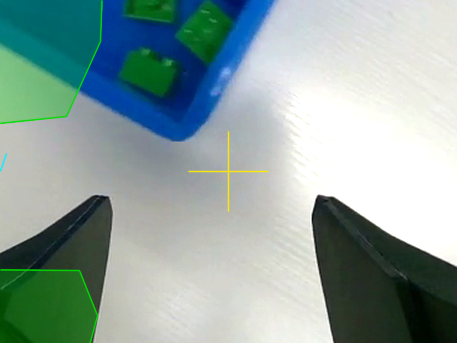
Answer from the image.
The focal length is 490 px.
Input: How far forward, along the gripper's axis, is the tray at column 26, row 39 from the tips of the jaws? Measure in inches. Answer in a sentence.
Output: Along the gripper's pointing direction, the tray at column 26, row 39 lies ahead of the fingertips by 5.1 in.
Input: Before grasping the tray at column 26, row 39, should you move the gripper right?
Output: nope
